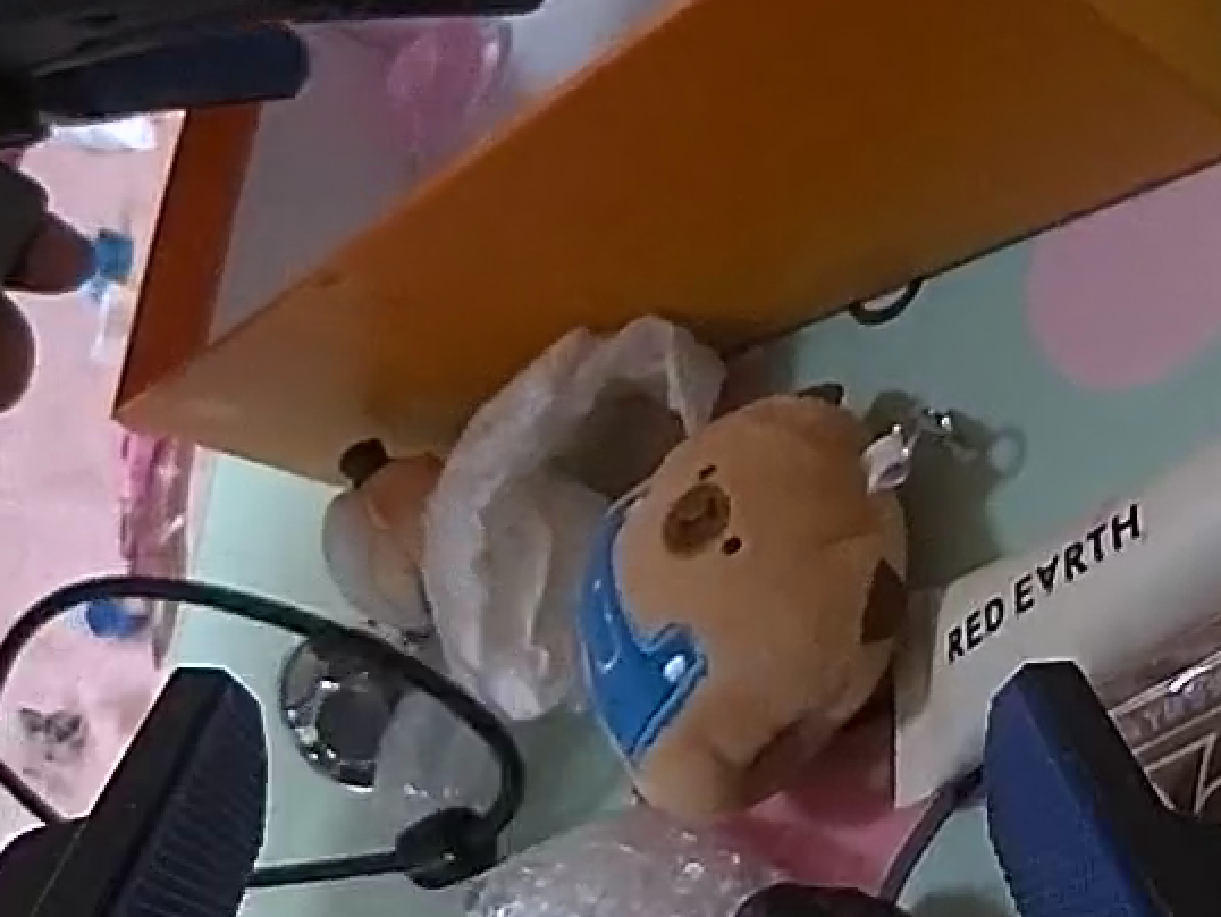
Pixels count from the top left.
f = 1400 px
**Does the bear plush at pixel (754, 584) fit in 9 cm of space side to side? Reply YES or NO.**
YES

**Estimate the camera's range to the bear plush at pixel (754, 584). Measure in cm. Digits only.**
16.8

